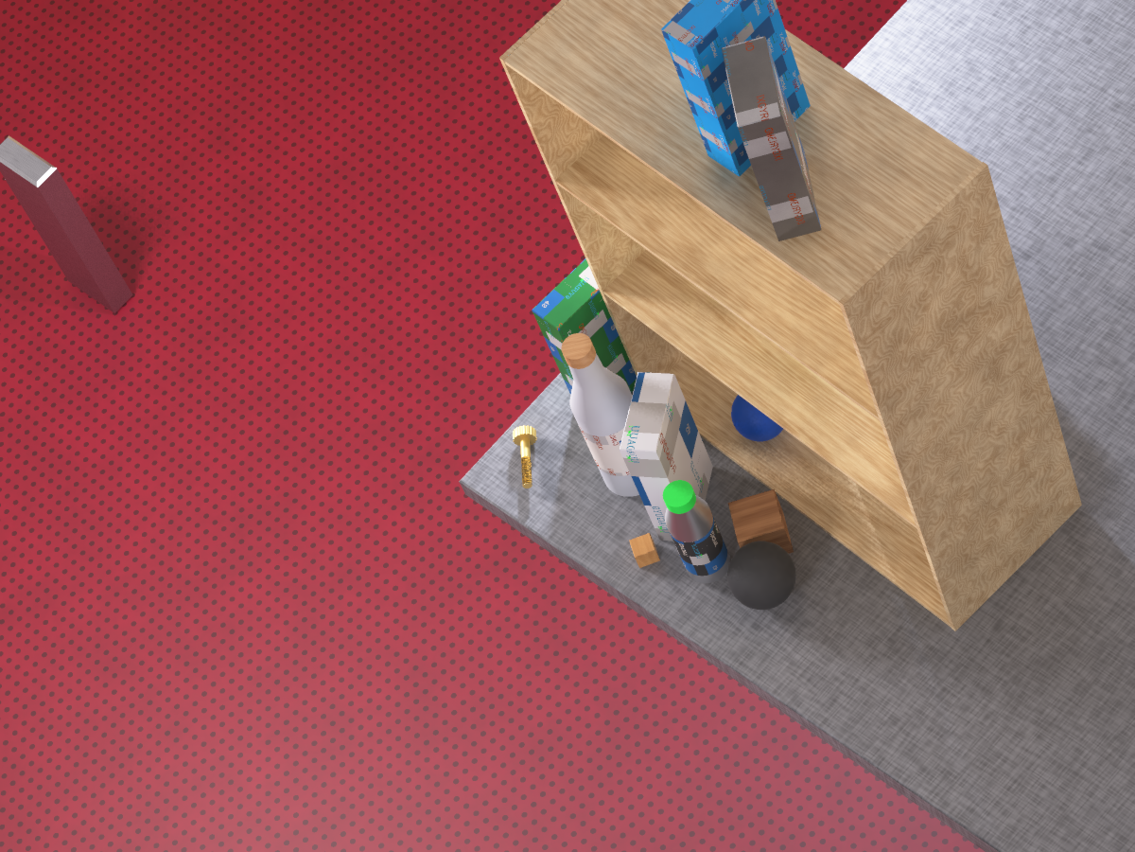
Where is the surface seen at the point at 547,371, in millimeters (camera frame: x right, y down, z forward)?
(-26, -70, 5194)

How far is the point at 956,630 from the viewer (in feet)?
12.712

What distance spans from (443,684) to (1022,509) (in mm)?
1309

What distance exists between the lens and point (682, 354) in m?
4.111

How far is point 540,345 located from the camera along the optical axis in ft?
17.122

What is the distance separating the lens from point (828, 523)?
3.968 metres

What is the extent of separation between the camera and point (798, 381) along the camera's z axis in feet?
12.592

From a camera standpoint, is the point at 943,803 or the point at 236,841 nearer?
the point at 943,803

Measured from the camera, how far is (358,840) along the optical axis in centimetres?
489.4

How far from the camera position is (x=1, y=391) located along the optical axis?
17.708 ft

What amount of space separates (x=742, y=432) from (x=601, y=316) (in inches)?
7.11

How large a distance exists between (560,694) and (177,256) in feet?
3.002

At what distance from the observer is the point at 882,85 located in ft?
13.923

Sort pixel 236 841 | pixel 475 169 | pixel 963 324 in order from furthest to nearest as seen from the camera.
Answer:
pixel 475 169 → pixel 236 841 → pixel 963 324

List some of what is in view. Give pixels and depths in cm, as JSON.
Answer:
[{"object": "bottle", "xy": [600, 411], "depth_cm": 392.7}]

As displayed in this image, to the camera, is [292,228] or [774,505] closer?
[774,505]

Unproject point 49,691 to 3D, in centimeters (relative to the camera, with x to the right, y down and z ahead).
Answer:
(-65.5, 33.6, 512.1)

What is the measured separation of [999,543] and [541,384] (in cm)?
142.6
